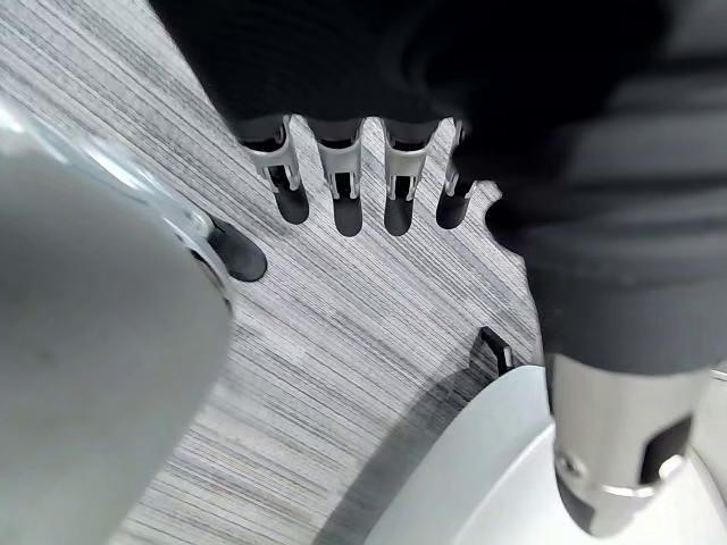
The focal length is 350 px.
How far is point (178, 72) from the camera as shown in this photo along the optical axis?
1.604 feet

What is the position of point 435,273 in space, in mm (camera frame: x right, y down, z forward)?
(116, -36, 641)

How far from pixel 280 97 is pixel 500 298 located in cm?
66.9

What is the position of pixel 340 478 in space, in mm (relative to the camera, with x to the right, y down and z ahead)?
(-57, 338, 649)

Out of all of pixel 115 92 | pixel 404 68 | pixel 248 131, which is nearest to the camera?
pixel 404 68

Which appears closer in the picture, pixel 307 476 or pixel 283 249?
pixel 283 249

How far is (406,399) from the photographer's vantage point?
0.659 m

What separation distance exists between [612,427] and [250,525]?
71.3 cm

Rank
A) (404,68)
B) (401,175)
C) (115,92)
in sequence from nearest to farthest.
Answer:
(404,68) → (401,175) → (115,92)

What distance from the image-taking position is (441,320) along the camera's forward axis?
25.88 inches

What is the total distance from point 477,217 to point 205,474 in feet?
2.103

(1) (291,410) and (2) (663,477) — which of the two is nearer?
(2) (663,477)

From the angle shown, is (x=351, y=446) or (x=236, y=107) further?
(x=351, y=446)

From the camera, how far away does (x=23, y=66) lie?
444mm

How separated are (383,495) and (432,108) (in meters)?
0.741

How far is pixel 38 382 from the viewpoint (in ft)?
0.495

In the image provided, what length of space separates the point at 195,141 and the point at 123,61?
12.6cm

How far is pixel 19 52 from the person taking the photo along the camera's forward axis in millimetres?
440

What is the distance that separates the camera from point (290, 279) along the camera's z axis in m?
0.577

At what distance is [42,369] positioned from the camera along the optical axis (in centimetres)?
15.3

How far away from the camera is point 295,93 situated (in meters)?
0.070

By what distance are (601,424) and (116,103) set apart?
24.70 inches

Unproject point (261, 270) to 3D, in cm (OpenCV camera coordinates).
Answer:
(-17.1, -3.5, 55.6)
